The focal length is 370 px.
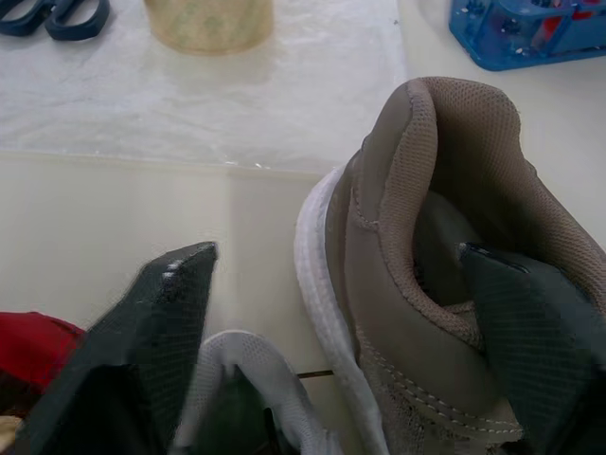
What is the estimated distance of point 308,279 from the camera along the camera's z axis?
0.467 ft

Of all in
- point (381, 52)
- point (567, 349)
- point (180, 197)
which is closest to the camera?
point (567, 349)

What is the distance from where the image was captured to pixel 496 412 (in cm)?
8.5

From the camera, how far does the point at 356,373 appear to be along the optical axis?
0.126 meters

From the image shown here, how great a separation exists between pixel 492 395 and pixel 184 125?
0.650 feet

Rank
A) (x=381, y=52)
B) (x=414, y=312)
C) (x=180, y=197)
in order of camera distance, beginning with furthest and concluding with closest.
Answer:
(x=381, y=52) → (x=180, y=197) → (x=414, y=312)

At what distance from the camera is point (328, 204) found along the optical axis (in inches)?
5.81

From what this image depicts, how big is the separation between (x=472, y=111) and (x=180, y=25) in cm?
23.5

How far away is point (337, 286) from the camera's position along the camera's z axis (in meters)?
0.133

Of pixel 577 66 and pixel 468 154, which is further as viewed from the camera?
pixel 577 66

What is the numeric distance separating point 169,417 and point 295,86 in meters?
0.214

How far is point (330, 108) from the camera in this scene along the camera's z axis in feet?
0.757

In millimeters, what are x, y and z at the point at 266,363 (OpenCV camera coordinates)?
(-10, 36, 99)

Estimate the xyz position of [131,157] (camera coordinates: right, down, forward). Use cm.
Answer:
(-9.3, -3.7, 20.1)

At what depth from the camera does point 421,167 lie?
0.093m

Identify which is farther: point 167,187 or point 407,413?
point 167,187

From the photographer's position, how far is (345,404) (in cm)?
14.0

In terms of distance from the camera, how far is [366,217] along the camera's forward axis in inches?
3.90

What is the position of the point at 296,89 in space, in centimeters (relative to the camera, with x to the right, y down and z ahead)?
(-0.5, -8.8, 23.8)

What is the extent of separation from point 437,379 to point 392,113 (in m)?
0.067

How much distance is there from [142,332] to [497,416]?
0.261ft

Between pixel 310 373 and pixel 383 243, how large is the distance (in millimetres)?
78

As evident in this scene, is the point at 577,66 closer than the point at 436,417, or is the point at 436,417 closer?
the point at 436,417
